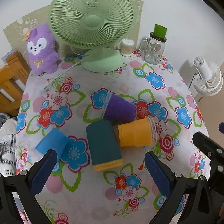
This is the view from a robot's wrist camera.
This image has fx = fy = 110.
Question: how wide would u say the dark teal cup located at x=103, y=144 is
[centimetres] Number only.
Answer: 6.3

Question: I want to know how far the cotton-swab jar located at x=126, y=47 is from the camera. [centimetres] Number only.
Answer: 36.5

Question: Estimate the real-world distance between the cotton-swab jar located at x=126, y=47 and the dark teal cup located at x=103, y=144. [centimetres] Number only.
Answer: 40.3

